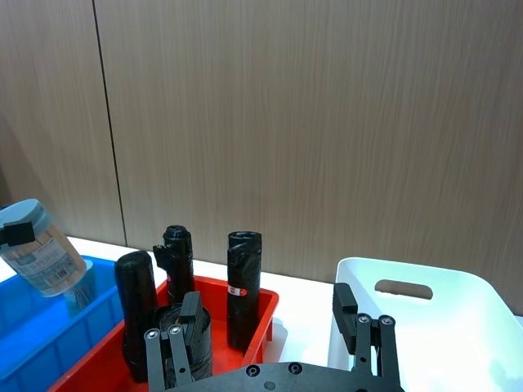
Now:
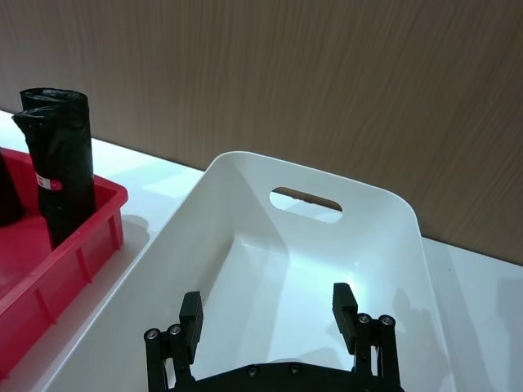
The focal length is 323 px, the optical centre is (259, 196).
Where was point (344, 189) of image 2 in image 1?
[430, 275]
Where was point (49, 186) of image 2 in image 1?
[238, 293]
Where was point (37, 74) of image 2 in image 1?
[180, 223]
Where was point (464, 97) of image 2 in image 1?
[495, 201]
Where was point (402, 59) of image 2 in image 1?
[444, 183]
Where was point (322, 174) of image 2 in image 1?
[412, 266]
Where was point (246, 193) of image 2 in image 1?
[357, 287]
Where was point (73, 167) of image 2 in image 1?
[253, 279]
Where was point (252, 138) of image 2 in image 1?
[344, 249]
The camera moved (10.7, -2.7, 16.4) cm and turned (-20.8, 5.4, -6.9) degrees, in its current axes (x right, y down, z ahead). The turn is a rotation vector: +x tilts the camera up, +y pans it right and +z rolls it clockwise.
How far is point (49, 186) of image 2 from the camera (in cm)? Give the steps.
Match in image 1: (238, 293)
Lens distortion: small
Without the rotation = (238, 293) rotated by (20.8, -5.4, 6.9) degrees = (204, 169)
Disparity in x = 204 - 49 = 155 px
Pixels from centre = 204 - 259 = -55 px
Depth = (focal length × move right - pixels from centre × move ahead) / disparity = (323 × 10.7 - (-55) × 16.4) / 155 = (3456.1 - (-902)) / 155 = 4358.1 / 155 = 28.1 cm
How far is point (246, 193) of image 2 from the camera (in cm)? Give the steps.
Match in image 1: (357, 287)
Lens distortion: small
Without the rotation = (357, 287) rotated by (20.8, -5.4, 6.9) degrees = (317, 176)
Disparity in x = 317 - 246 = 71 px
Pixels from centre = 317 - 259 = 58 px
Depth = (focal length × move right - pixels from centre × move ahead) / disparity = (323 × 10.7 - 58 × 16.4) / 71 = (3456.1 - 951.2) / 71 = 2504.9 / 71 = 35.3 cm
